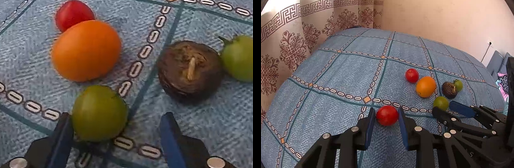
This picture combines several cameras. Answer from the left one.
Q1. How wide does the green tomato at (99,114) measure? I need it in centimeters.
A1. 2.9 centimeters

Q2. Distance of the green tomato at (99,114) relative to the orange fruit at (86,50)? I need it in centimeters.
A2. 3.9 centimeters

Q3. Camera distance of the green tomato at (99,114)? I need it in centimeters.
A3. 11.1 centimeters

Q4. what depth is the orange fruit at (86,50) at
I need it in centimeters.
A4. 13.3 centimeters

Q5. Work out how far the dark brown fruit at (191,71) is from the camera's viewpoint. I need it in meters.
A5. 0.119 meters

